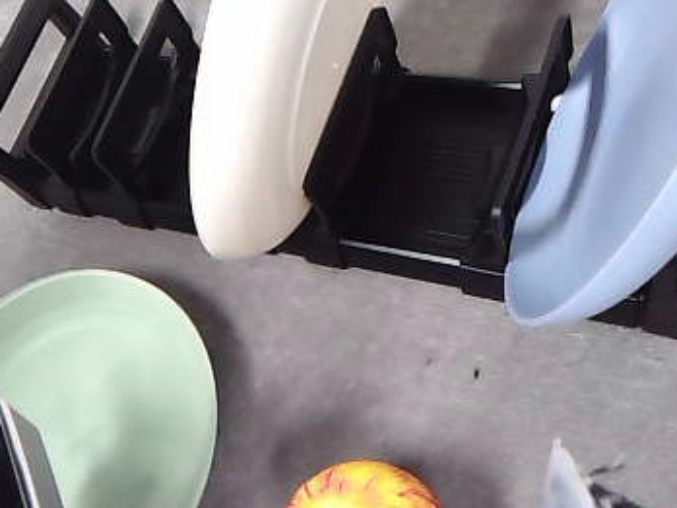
<question>Left or right: which way does the blue plate at (674, 72) travel to reach the rack at (433, 169) in this shot?</question>
<answer>Left.</answer>
<question>To reach the blue plate at (674, 72) in this image, which way should the rack at (433, 169) go vertically?</question>
<answer>Up.</answer>
<question>Which lies at a smaller distance from the gripper's fingertips, the green plate at (84, 392) or the cream-white plate at (288, 43)?</question>
<answer>The cream-white plate.</answer>
